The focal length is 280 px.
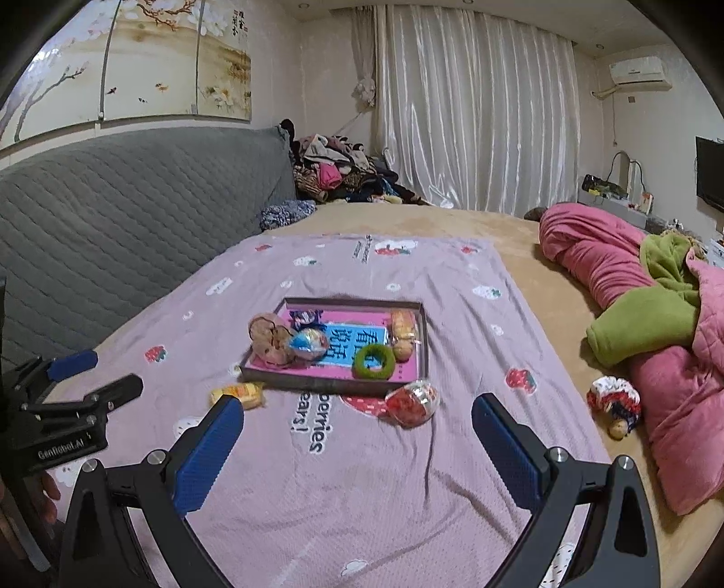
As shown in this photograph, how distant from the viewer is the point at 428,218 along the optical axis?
132.1 cm

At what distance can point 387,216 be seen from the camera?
1.362 m

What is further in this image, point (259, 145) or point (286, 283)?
point (259, 145)

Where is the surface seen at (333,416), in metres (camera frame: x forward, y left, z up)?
(0.377, 0.036, -0.142)

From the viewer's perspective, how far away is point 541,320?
0.546 m

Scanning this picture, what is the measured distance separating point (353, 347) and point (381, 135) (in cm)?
248.9

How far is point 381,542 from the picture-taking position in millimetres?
214

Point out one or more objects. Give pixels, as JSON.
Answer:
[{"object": "grey quilted headboard", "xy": [113, 189]}]

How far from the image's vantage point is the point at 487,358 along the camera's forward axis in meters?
0.450

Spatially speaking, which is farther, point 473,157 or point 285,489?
point 473,157

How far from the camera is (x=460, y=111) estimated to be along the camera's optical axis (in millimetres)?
1933

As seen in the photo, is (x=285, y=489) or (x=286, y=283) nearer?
(x=285, y=489)

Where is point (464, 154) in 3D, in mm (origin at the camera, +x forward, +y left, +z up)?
(2152, -981, 1524)

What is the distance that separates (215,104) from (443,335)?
5.490ft

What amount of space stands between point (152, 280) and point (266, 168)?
1011 mm

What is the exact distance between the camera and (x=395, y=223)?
124.7 centimetres

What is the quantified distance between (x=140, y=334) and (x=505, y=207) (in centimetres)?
296.4

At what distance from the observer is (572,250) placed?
2.251 feet
